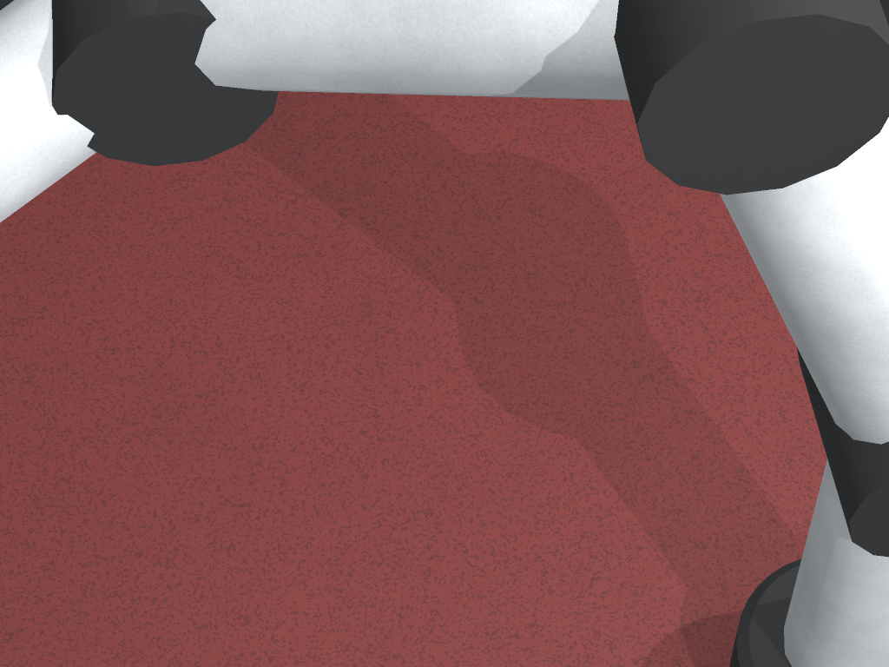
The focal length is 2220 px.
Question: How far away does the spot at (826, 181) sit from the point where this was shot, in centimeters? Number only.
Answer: 51.9

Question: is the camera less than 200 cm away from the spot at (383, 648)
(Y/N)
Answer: Y

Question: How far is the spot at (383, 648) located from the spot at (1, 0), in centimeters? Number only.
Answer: 123.5

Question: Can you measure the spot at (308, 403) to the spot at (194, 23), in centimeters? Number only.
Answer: 34.7

